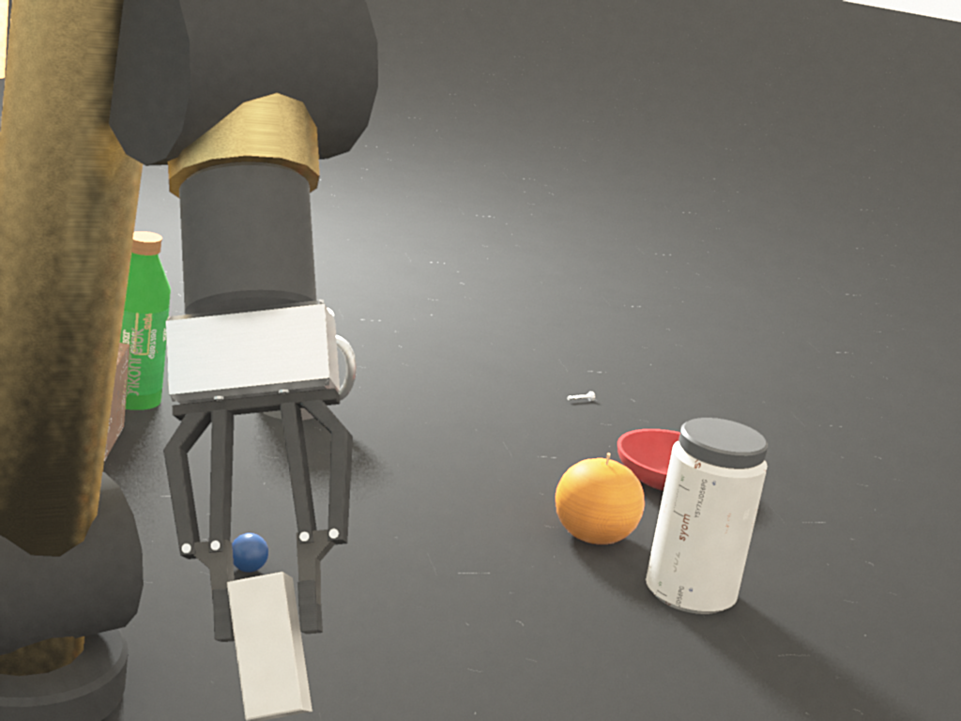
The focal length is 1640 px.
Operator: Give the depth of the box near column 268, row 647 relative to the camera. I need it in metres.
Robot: It's 0.81 meters away.
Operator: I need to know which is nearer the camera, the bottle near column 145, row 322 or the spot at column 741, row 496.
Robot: That would be the spot at column 741, row 496.
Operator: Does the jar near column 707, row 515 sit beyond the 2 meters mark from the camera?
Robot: no
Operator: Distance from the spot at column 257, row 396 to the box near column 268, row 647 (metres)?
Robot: Around 0.13 meters, point to point.
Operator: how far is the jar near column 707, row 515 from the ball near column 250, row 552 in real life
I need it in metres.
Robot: About 0.36 meters, straight-line.
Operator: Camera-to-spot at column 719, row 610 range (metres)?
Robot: Looks like 1.34 meters.
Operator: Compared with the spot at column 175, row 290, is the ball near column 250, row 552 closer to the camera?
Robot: yes
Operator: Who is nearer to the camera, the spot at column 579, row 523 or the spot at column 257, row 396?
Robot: Should be the spot at column 257, row 396.
